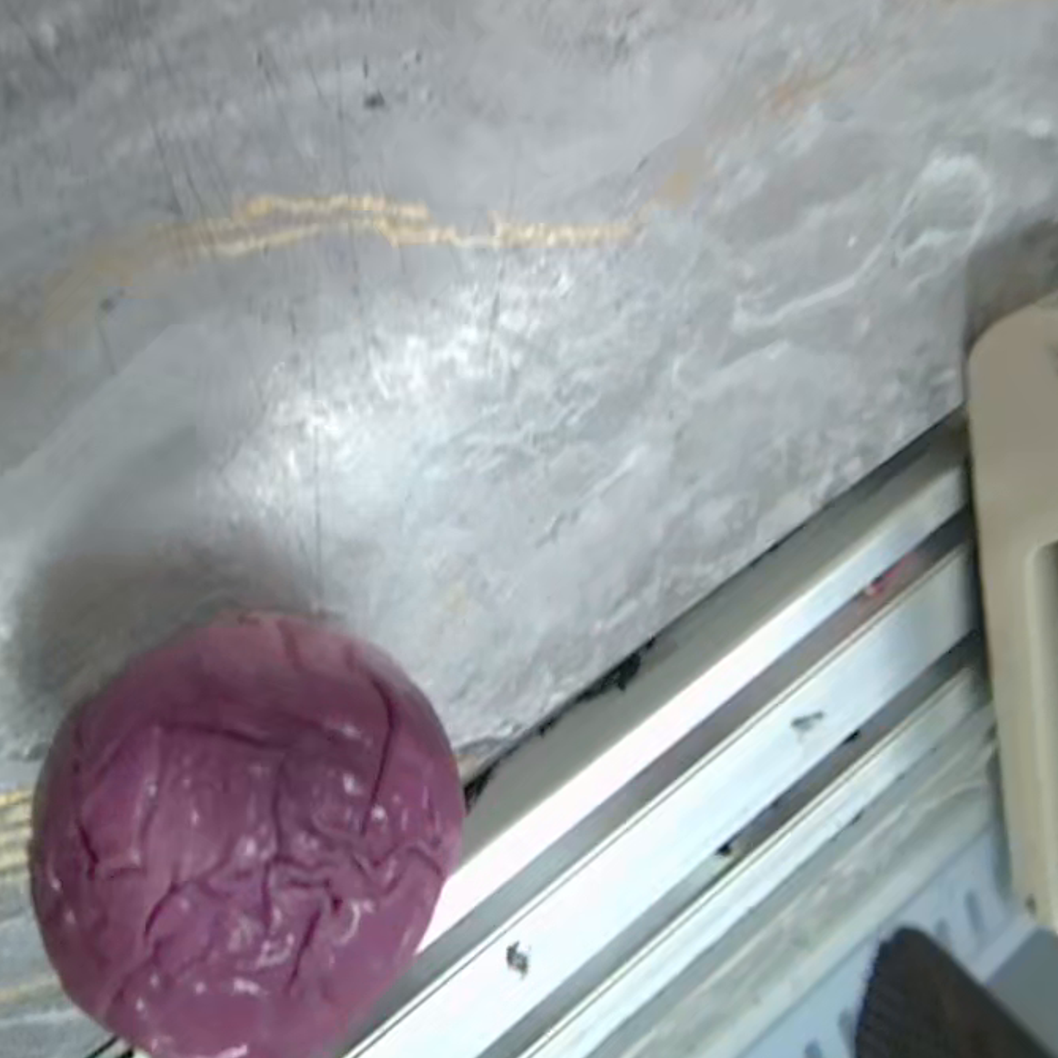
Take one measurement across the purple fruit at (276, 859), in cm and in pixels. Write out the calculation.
Real size ≈ 5.3 cm
Opposite edges: (52, 742), (424, 936)
Size in pixels = √((424 − 52)² + (936 − 742)²) = 420 px
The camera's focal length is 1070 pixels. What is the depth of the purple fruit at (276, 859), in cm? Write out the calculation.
Distance from the camera = focal length × real size ÷ size in pixels = 1070 × 5.3 ÷ 420 = 13.5 cm
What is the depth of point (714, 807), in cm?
23.0
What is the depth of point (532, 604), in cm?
19.8
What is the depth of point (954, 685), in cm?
25.4
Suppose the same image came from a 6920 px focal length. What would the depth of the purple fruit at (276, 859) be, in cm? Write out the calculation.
Distance from the camera = focal length × real size ÷ size in pixels = 6920 × 5.3 ÷ 420 = 87.3 cm
